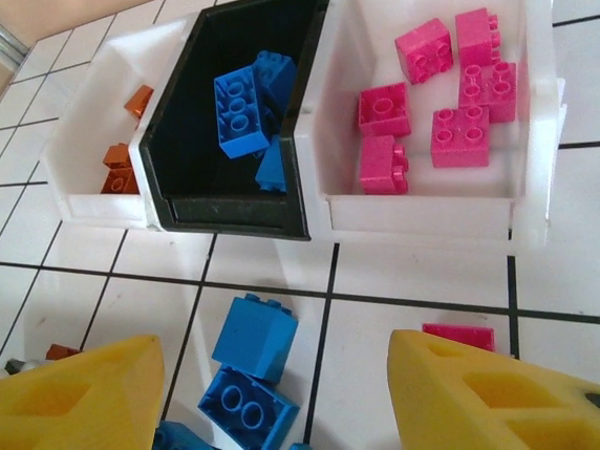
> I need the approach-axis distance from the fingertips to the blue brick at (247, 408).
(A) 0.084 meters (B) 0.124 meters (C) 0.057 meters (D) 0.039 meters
A
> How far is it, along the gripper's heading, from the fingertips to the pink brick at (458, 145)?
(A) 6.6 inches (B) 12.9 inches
A
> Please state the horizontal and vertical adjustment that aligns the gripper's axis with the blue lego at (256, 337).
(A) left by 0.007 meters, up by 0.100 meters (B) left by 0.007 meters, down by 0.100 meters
B
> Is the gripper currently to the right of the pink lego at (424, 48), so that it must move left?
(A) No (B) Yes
A
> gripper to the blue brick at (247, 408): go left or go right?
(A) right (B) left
B
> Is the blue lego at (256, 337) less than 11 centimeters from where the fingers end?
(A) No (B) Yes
A
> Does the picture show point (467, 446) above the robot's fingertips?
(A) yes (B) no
B
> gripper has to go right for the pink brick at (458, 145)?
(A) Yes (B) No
A
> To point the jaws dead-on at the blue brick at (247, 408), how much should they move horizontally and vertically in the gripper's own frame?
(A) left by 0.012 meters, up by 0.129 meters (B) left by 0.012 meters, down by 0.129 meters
B
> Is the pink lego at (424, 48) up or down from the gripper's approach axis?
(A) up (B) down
A
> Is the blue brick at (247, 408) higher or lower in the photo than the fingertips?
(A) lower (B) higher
A
